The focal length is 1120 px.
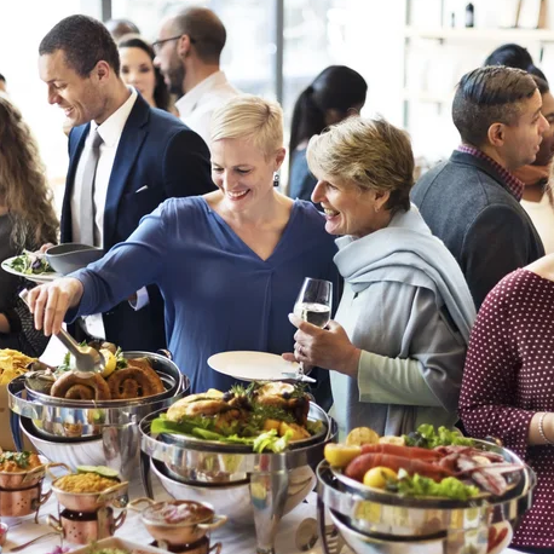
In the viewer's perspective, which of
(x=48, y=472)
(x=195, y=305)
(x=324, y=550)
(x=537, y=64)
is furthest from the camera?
(x=537, y=64)

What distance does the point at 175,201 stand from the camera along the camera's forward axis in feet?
9.59

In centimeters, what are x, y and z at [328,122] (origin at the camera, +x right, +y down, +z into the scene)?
(19, -58, 422)

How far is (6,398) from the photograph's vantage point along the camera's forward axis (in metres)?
2.59

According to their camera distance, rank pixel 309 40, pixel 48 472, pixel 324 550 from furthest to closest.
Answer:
pixel 309 40
pixel 48 472
pixel 324 550

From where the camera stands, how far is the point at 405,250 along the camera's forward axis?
2543mm

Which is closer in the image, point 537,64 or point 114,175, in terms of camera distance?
point 114,175

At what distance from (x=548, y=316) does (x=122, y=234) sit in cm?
151

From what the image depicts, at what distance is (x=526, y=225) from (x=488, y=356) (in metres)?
0.78

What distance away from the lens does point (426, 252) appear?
2.53 meters

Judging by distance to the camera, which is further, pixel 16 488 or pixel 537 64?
pixel 537 64

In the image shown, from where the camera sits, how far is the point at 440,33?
7371 millimetres

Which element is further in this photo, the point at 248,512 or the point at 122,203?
the point at 122,203

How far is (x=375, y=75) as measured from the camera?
8.63 meters

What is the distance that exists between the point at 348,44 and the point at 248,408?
702 centimetres

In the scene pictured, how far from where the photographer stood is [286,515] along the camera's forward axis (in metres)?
2.22

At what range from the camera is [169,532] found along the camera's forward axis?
1.89 metres

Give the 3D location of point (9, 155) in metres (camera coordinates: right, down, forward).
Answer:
(-0.85, -0.39, 3.56)

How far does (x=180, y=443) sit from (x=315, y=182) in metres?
2.11

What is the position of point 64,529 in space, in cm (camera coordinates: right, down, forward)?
(-39, 46, 204)

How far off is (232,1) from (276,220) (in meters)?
5.69

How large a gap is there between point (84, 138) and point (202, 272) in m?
1.01

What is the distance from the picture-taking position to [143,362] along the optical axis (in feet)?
8.20
